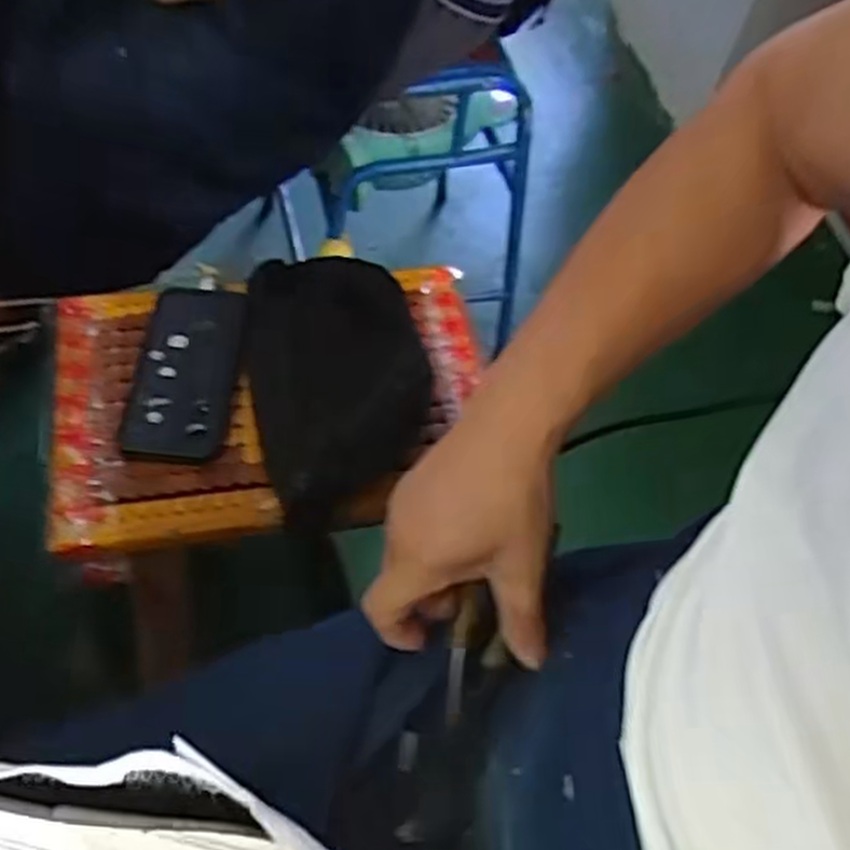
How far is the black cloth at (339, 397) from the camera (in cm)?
71.0
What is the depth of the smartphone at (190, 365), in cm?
70.5
